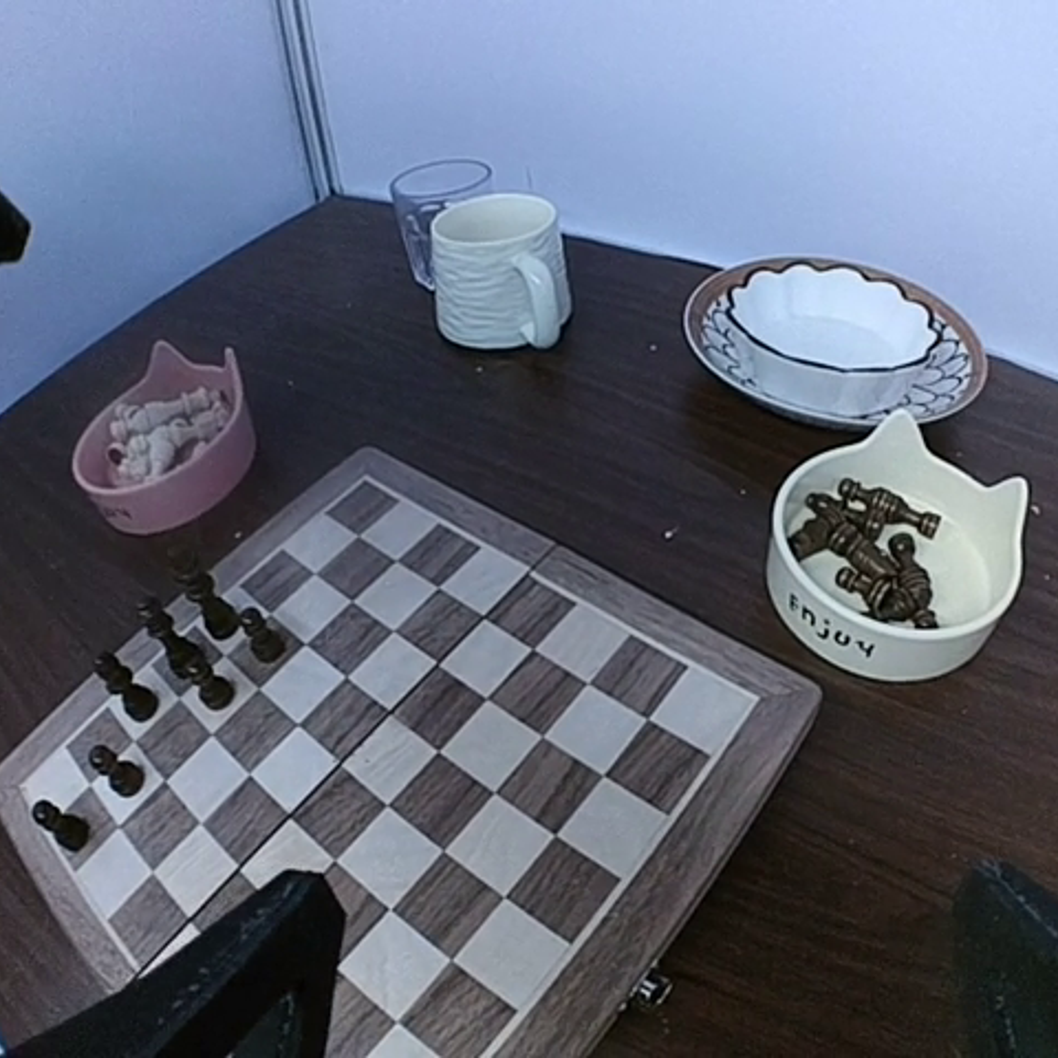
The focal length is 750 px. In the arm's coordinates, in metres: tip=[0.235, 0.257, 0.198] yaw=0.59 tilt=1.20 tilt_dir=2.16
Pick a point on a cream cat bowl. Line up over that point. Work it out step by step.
Cream cat bowl: at (973, 560)
Going straight down, the gripper lands at: (658, 1045)
Error right in the picture: about 0.172 m
Error up in the picture: about 0.217 m
Picture right, in the arm's axes = (cos(yaw), sin(yaw)) = (cos(0.59), sin(0.59)) = (0.831, 0.556)
Picture up, in the arm's axes = (-sin(yaw), cos(yaw)) = (-0.556, 0.831)
Move = error right * picture right + error up * picture up = 0.172 * (0.831, 0.556) + 0.217 * (-0.556, 0.831) = (0.022, 0.276) m
Target = tip + move = (0.235, 0.257) + (0.022, 0.276) = (0.257, 0.533) m
Length of the move = sqrt(0.022^2 + 0.276^2) = 0.277 m
Lined up already (within 0.02 m)? 0.277 >= 0.02, so no
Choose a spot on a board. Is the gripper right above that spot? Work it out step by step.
Board: at (519, 759)
Going straight down, the gripper lands at: (658, 1045)
Error right in the picture: about -0.052 m
Error up in the picture: about 0.108 m
Picture right, in the arm's axes = (cos(yaw), sin(yaw)) = (cos(0.59), sin(0.59)) = (0.831, 0.556)
Picture up, in the arm's axes = (-sin(yaw), cos(yaw)) = (-0.556, 0.831)
Move = error right * picture right + error up * picture up = -0.052 * (0.831, 0.556) + 0.108 * (-0.556, 0.831) = (-0.103, 0.061) m
Target = tip + move = (0.235, 0.257) + (-0.103, 0.061) = (0.132, 0.318) m
Length of the move = sqrt((-0.103)^2 + 0.061^2) = 0.120 m
Lined up (within 0.02 m)? 0.120 >= 0.02, so no
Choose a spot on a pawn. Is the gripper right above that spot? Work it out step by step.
Pawn: at (67, 827)
Going straight down, the gripper lands at: (658, 1045)
Error right in the picture: about -0.246 m
Error up in the picture: about 0.050 m
Picture right, in the arm's axes = (cos(yaw), sin(yaw)) = (cos(0.59), sin(0.59)) = (0.831, 0.556)
Picture up, in the arm's axes = (-sin(yaw), cos(yaw)) = (-0.556, 0.831)
Move = error right * picture right + error up * picture up = -0.246 * (0.831, 0.556) + 0.050 * (-0.556, 0.831) = (-0.232, -0.095) m
Target = tip + move = (0.235, 0.257) + (-0.232, -0.095) = (0.003, 0.162) m
Length of the move = sqrt((-0.232)^2 + (-0.095)^2) = 0.251 m
Lined up (within 0.02 m)? 0.251 >= 0.02, so no
